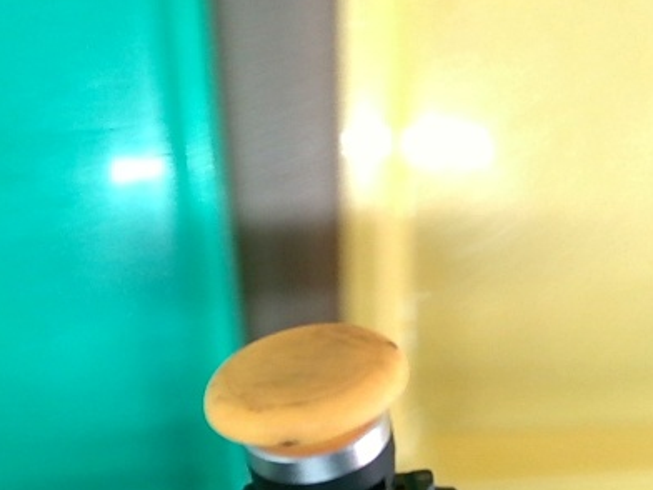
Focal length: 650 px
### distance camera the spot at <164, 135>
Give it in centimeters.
About 23.9 centimeters.

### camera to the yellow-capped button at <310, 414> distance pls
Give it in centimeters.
About 11.9 centimeters.

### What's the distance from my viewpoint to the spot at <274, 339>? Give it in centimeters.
About 14.1 centimeters.

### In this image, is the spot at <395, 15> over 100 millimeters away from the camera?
Yes.

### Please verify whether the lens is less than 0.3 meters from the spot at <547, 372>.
Yes.

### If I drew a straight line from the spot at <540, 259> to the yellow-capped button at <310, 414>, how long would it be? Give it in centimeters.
About 15.3 centimeters.

